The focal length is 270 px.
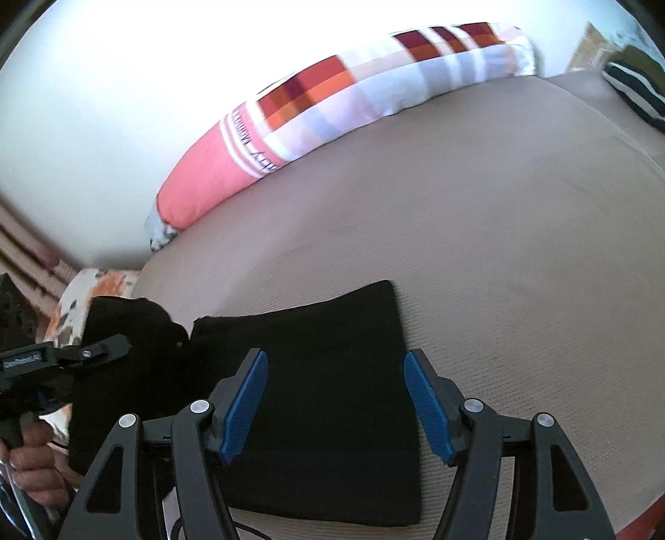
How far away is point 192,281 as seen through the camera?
44.5 cm

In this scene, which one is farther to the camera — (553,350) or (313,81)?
(313,81)

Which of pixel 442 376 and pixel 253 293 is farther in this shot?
pixel 253 293

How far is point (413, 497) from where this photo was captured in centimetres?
12.4

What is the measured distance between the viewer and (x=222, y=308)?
0.351 meters

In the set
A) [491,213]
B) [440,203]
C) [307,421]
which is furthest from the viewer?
[440,203]

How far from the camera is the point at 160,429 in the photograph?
62 mm

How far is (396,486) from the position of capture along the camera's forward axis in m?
0.134

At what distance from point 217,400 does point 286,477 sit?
161mm

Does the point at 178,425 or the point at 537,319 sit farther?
the point at 537,319

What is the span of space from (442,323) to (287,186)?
352 mm

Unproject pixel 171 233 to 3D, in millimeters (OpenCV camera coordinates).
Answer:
(-437, -103, 628)

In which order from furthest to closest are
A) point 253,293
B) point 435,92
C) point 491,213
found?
point 435,92, point 253,293, point 491,213

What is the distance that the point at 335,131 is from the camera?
43.7cm

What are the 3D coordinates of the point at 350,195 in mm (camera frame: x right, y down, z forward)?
(23, -98, 342)

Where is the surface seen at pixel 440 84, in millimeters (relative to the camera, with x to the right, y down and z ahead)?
(188, -331, 357)

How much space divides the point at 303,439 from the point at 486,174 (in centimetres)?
32.2

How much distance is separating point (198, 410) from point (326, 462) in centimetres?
14.8

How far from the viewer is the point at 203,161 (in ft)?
1.605

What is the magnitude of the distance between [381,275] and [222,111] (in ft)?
1.641

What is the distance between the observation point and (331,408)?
0.193m

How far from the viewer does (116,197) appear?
0.600 metres

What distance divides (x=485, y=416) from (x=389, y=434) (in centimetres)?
12.0
